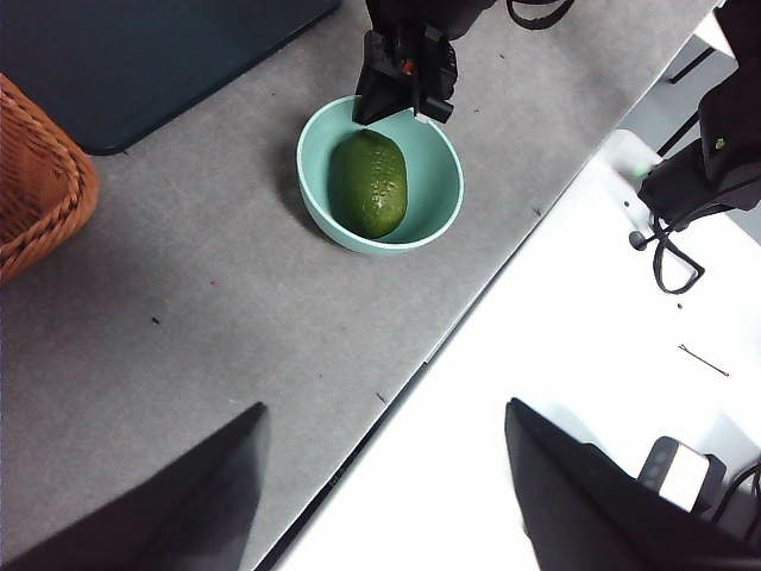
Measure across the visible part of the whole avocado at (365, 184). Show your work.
Actual size ≈ 5.7 cm
Edges: (329, 184), (407, 184)
Size in pixels = 407 - 329 = 78 px
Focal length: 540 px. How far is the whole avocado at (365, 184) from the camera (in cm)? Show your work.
Distance from the camera = focal length · actual size / size in pixels = 540 · 5.7 / 78 = 39.5 cm
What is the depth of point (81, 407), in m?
0.322
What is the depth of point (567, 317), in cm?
45.4
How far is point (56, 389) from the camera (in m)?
0.321
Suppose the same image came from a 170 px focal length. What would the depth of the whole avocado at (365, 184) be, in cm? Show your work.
Distance from the camera = focal length · actual size / size in pixels = 170 · 5.7 / 78 = 12.4 cm
